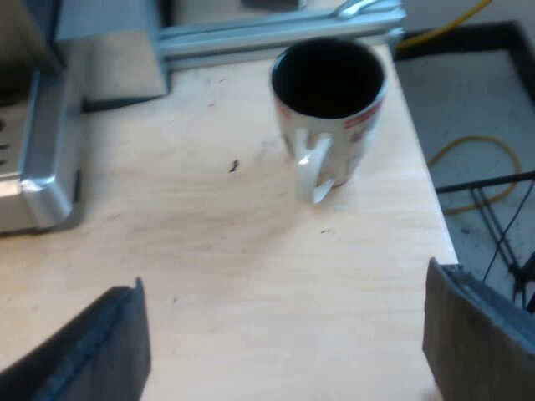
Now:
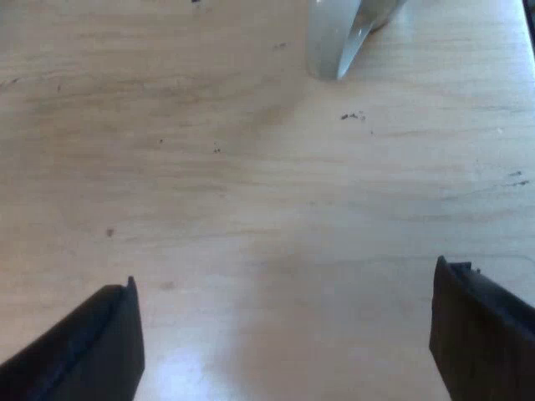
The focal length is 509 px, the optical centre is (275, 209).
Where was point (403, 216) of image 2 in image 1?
[362, 288]
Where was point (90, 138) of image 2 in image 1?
[165, 246]
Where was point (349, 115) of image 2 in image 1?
[325, 231]
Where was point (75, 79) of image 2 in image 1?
[157, 213]
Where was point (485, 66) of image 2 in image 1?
[406, 204]
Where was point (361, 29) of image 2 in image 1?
[327, 181]
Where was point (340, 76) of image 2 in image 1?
[315, 203]
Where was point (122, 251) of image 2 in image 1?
[182, 311]
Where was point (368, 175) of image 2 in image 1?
[339, 264]
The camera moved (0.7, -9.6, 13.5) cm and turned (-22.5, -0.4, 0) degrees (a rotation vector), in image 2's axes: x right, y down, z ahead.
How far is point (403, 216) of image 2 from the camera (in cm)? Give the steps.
Match in image 1: (362, 288)
Lens distortion: small
Corrected for the turn = (362, 288) rotated by (22.5, 0.4, 0) degrees = (367, 85)
Disparity in y = 85 - 216 = -131 px
Pixels from centre = 85 - 209 = -124 px
Depth = (focal length * move down - pixels from centre * move ahead) / disparity = (509 * (-9.6) - (-124) * 13.5) / (-131) = (-4886.4 - (-1674)) / (-131) = -3212.4 / (-131) = 24.5 cm
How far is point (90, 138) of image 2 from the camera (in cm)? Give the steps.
Match in image 1: (165, 246)
Lens distortion: small
Corrected for the turn = (165, 246) rotated by (22.5, 0.4, 0) degrees = (163, 40)
Disparity in y = 40 - 138 = -98 px
Pixels from centre = 40 - 209 = -169 px
Depth = (focal length * move down - pixels from centre * move ahead) / disparity = (509 * (-9.6) - (-169) * 13.5) / (-98) = (-4886.4 - (-2281.5)) / (-98) = -2604.9 / (-98) = 26.6 cm
